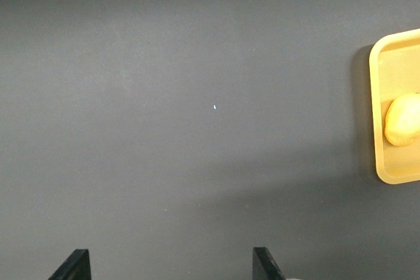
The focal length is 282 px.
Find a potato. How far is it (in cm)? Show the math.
Position in the image: (403, 121)
Edge pixels: (401, 95), (401, 146)
Apparent size = 146 - 95 = 51 px
True size: about 8.9 cm
Depth = focal length * true size / apparent size = 282 * 8.9 / 51 = 49.2 cm
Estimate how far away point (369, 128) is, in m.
0.526
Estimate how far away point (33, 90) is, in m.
0.516
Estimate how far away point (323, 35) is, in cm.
49.4
